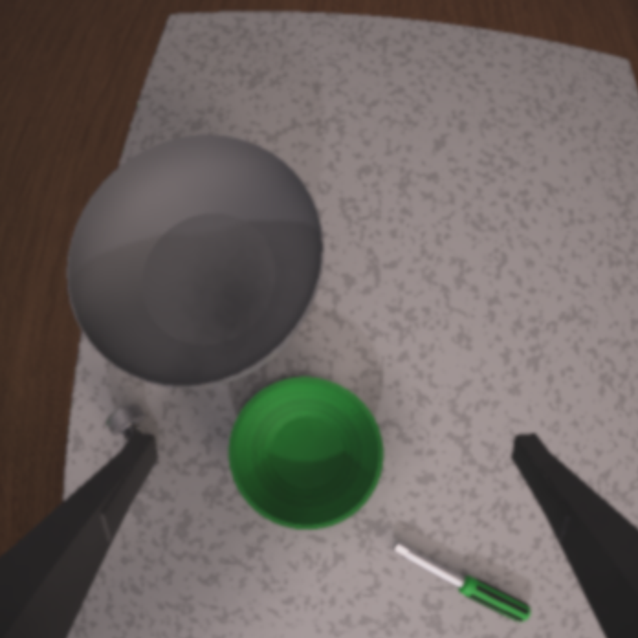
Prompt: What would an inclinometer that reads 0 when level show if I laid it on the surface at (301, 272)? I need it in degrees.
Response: Approx. 45 degrees.

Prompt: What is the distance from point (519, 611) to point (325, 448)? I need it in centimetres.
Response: Approx. 20 cm.

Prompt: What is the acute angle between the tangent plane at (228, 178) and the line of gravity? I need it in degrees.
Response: Approx. 43 degrees.

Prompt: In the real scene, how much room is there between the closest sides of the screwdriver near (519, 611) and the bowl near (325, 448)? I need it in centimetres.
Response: Approx. 5 cm.

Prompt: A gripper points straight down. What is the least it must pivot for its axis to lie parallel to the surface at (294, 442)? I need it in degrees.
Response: Approx. 90 degrees.

